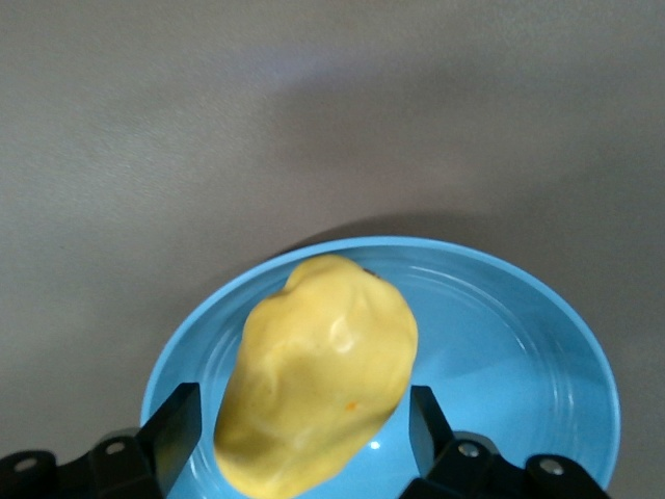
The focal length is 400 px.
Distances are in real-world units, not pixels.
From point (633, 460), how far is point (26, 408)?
300 millimetres

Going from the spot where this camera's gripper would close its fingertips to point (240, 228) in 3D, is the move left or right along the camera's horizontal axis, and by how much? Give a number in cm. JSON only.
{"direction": "left", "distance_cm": 2.8}

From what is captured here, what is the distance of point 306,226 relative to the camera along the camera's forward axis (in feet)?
0.542

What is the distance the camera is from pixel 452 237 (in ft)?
0.545

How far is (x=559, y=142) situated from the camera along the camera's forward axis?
0.155 m

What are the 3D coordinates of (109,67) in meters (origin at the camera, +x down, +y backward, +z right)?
(-0.069, -0.149, -0.084)

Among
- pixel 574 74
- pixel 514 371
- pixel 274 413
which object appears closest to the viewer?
pixel 274 413

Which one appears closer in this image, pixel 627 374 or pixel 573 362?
pixel 573 362

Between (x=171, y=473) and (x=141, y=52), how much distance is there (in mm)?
146

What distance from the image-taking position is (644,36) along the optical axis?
144 millimetres

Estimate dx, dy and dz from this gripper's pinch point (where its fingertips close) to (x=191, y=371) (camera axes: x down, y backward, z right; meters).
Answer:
(-0.008, -0.009, -0.051)

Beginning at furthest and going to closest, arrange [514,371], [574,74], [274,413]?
[514,371] → [574,74] → [274,413]

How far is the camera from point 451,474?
3.85 inches

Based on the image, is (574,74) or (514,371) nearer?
(574,74)

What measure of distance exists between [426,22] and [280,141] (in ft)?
0.224

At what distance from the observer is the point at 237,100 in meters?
0.152

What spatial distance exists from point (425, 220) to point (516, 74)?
0.063 m

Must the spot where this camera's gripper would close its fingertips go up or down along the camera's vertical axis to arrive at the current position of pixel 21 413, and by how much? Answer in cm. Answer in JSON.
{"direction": "down", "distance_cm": 2.0}

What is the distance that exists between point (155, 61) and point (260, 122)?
0.044 m

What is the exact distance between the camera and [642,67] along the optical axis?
0.147 m

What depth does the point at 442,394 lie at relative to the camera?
0.181 m

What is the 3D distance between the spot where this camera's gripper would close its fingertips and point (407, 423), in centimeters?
5.5

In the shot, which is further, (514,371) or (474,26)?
(514,371)

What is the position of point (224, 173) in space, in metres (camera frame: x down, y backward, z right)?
(-0.031, -0.160, -0.044)

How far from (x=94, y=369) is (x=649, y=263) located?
0.828ft

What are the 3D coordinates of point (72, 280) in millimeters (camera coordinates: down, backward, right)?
(13, -174, -115)

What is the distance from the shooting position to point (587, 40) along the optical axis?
5.67 inches
